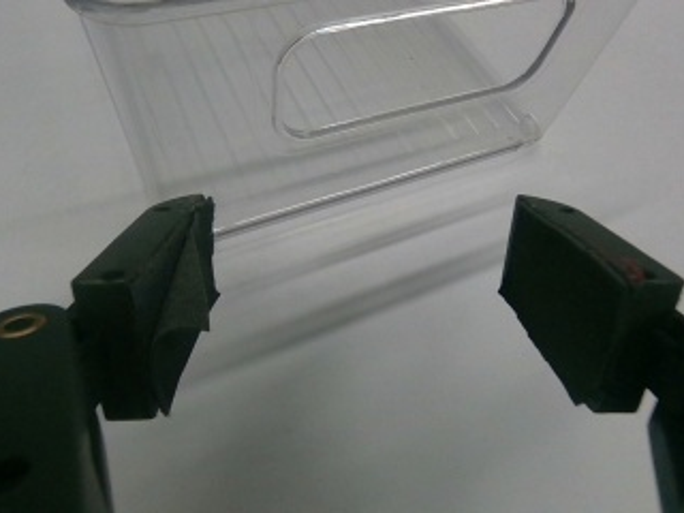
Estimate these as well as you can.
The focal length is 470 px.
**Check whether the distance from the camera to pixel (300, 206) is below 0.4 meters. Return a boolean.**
True

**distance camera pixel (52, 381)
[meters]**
About 0.060 meters

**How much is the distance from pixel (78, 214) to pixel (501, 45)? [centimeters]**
About 20.0 centimeters

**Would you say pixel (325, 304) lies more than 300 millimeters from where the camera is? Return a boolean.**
False

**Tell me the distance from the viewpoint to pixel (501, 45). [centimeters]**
About 22.5 centimeters

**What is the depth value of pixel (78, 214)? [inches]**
About 5.9 inches

